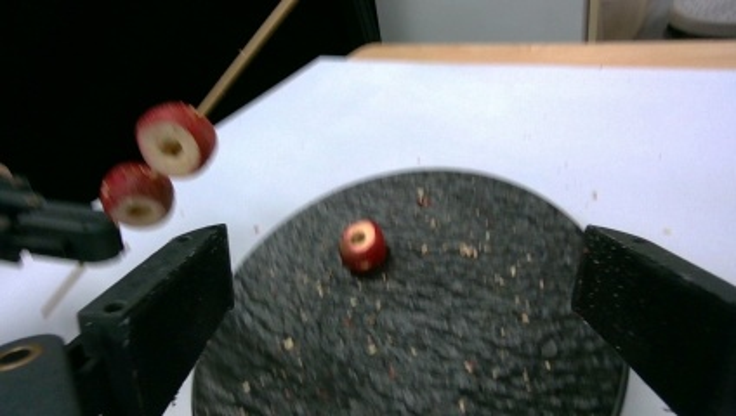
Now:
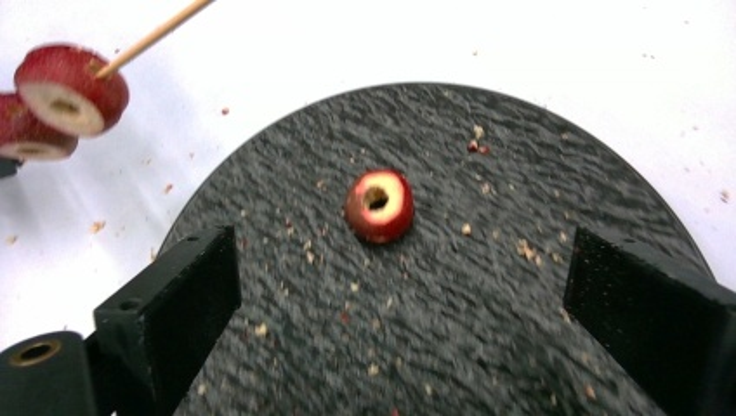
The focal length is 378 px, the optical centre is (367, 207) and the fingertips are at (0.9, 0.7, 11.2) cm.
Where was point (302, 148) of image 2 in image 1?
[310, 229]
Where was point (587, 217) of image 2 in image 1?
[500, 222]
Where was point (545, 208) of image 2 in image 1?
[474, 224]
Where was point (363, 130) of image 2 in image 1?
[348, 211]
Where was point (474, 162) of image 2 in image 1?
[422, 212]
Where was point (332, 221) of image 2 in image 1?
[334, 267]
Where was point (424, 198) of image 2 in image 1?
[395, 241]
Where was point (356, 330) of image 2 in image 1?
[358, 329]
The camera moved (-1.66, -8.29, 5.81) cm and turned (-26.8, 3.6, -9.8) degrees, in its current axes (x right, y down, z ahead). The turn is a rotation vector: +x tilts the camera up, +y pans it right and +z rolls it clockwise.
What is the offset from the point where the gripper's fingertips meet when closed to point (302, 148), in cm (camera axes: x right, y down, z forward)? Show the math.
Same point in image 1: (310, 229)
Lens distortion: small
With the camera's turn undone = (310, 229) rotated by (26.8, -3.6, 9.8) degrees = (292, 29)
Disparity in y = 29 − 148 = -119 px
Pixels from centre = 29 − 207 = -178 px
Depth = (focal length × move down − pixels from centre × move ahead) / disparity = (378 × (-8.29) − (-178) × 5.81) / (-119) = (-3133.62 − (-1034.18)) / (-119) = -2099.44 / (-119) = 17.6 cm
Right of the camera = (x − centre x) × depth / focal length = (302 − 367) × 17.6 / 378 = -3.0 cm
Down from the camera = (y − centre y) × depth / focal length = (148 − 207) × 17.6 / 378 = -2.7 cm
Offset = (right, down, depth) − fingertips = (-3.0, -2.7, 17.6) − (0.9, 0.7, 11.2) = (-3.9, -3.4, 6.4) cm
Between the fingers? no
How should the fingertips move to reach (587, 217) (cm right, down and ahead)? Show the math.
Same point in image 1: (500, 222)
Lens distortion: small
With the camera's turn undone = (500, 222) rotated by (26.8, -3.6, 9.8) degrees = (494, 60)
Disparity in y = 60 − 217 = -157 px
Pixels from centre = 60 − 207 = -147 px
Depth = (focal length × move down − pixels from centre × move ahead) / disparity = (378 × (-8.29) − (-147) × 5.81) / (-157) = (-3133.62 − (-854.07)) / (-157) = -2279.55 / (-157) = 14.5 cm
Right of the camera = (x − centre x) × depth / focal length = (587 − 367) × 14.5 / 378 = 8.4 cm
Down from the camera = (y − centre y) × depth / focal length = (217 − 207) × 14.5 / 378 = 0.4 cm
Offset = (right, down, depth) − fingertips = (8.4, 0.4, 14.5) − (0.9, 0.7, 11.2) = (7.5, -0.3, 3.3) cm
Between the fingers? no
